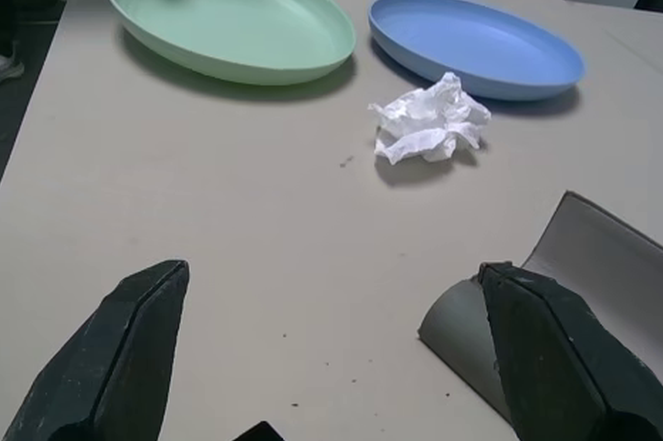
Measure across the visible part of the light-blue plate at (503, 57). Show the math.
Physical size: about 18.1 cm
Endpoints: (369, 17), (578, 80)
Size in pixels = sqrt((578 - 369)^2 + (80 - 17)^2) = 218 px
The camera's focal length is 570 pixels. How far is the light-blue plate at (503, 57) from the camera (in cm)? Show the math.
Depth = focal length * physical size / size in pixels = 570 * 18.1 / 218 = 47.3 cm
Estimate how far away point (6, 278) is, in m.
0.218
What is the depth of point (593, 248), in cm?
25.4
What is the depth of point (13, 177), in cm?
26.5
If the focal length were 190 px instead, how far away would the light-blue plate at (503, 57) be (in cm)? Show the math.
Depth = focal length * physical size / size in pixels = 190 * 18.1 / 218 = 15.8 cm
